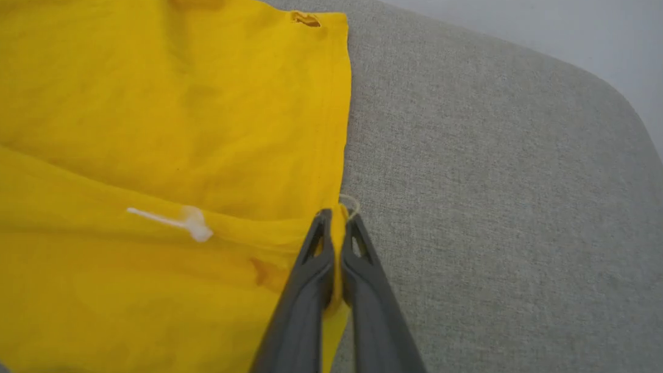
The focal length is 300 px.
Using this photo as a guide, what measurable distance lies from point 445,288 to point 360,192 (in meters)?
0.065

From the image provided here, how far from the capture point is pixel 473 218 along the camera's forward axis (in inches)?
6.75

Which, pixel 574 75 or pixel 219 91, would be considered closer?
pixel 219 91

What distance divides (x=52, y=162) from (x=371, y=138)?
159 mm

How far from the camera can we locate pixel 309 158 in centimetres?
16.0

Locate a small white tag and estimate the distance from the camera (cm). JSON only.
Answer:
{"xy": [184, 222], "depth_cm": 12.4}

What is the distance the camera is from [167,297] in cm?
11.6

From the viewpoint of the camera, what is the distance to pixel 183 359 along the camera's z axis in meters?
0.109

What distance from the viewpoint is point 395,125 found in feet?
0.628

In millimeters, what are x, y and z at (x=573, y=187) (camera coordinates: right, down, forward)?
(167, 1, 201)

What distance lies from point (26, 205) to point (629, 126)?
422mm

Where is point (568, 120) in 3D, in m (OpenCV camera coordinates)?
(0.194, -0.053, 0.235)

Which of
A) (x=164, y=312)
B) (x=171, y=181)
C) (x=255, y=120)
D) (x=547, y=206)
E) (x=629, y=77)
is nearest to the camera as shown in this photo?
(x=164, y=312)

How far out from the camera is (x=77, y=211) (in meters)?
0.119

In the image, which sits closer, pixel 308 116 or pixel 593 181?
pixel 308 116

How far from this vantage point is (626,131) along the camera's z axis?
252 millimetres

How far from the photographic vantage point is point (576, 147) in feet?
0.727

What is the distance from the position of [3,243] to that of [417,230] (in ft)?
0.594
